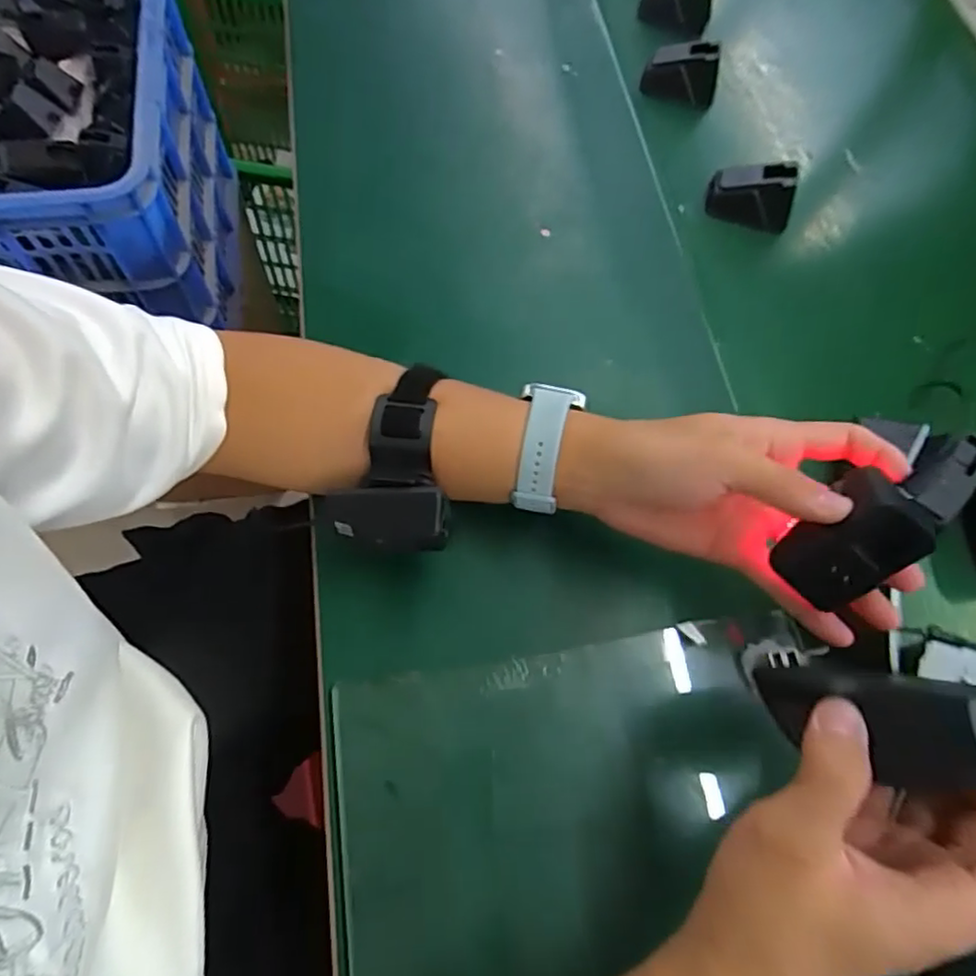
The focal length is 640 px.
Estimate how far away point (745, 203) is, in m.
0.505
